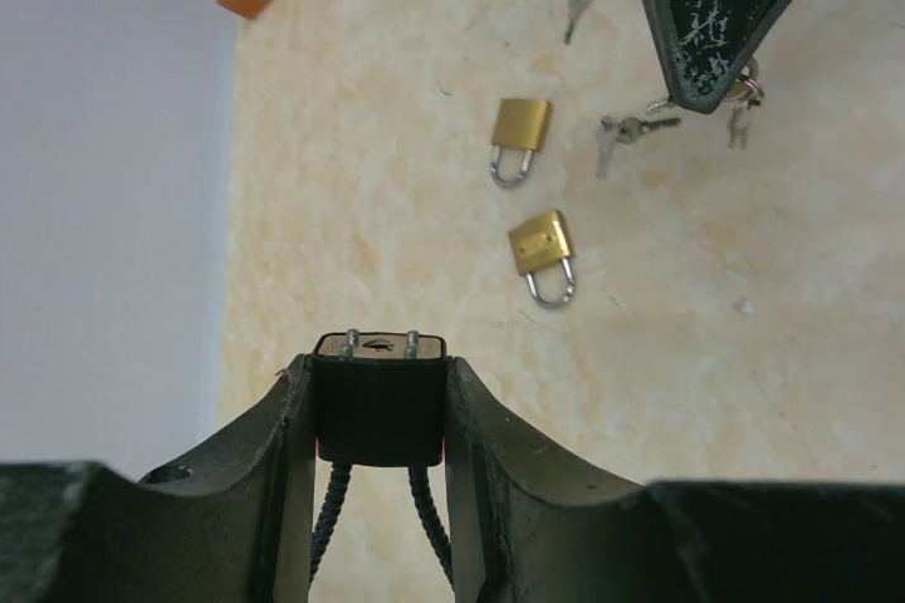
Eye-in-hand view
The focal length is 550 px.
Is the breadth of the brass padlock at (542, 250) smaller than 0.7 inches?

no

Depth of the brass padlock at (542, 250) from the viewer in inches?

13.2 inches

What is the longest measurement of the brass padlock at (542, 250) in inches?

2.3 inches

